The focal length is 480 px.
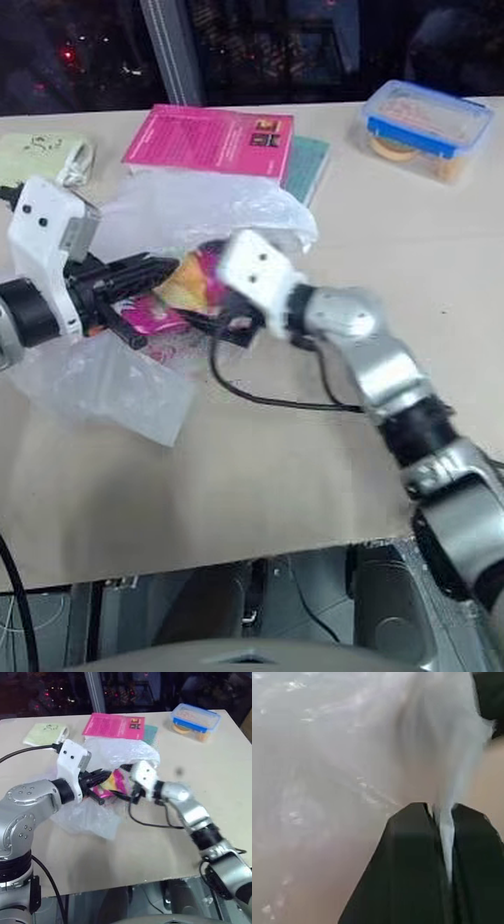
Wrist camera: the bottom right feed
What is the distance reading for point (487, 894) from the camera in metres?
0.065

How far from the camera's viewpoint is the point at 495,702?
113mm

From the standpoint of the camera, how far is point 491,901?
65 mm

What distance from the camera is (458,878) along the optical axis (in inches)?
2.70

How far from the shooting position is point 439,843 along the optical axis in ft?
0.247

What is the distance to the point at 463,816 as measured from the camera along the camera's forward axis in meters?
0.080

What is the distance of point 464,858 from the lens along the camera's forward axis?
71 mm

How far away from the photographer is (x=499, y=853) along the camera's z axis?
72 mm
